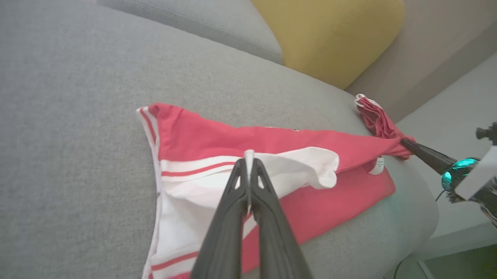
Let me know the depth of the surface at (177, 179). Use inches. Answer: 6.1
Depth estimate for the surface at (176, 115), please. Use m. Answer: 0.169
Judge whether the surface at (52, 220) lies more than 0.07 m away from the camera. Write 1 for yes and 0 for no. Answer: 1
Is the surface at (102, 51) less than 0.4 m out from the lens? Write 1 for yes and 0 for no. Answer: 1
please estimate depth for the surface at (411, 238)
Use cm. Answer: 34.5
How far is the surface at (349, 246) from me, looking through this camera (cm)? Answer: 25.3
